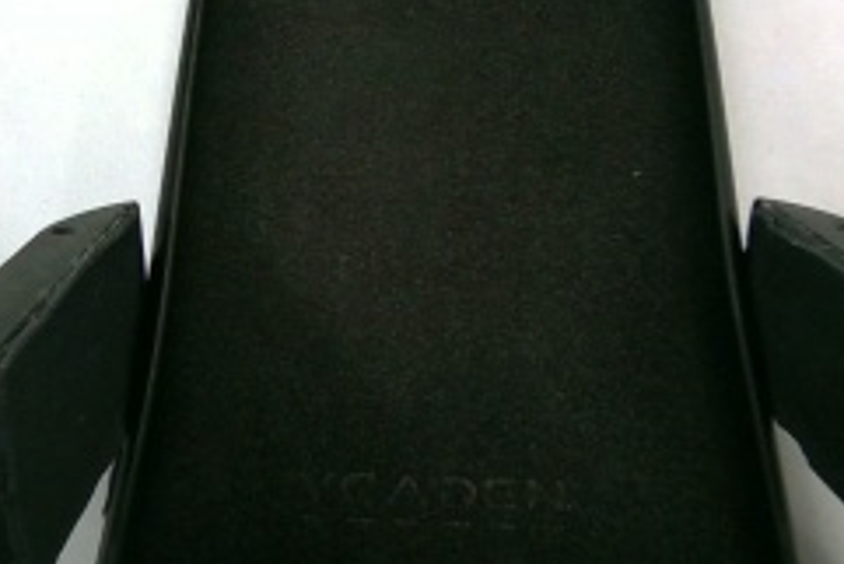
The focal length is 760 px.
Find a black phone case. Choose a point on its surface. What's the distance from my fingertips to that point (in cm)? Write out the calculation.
Where the fingertips would meet: pixel (436, 240), depth: about 11.2 cm
Black phone case: pixel (453, 436), depth: about 8.2 cm
Forward = object depth - fingertip depth = 8.2 - 11.2 = -3.0 cm
Right of the fingertips: about -0.1 cm
Down from the fingertips: about 1.9 cm
Straight-line distance = sqrt(forward^2 + right^2 + down^2) = sqrt((-3.0)^2 + (-0.1)^2 + 1.9^2) = 3.6 cm
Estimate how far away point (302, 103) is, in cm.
10.1
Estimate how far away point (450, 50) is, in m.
0.10
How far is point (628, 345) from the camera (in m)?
0.09
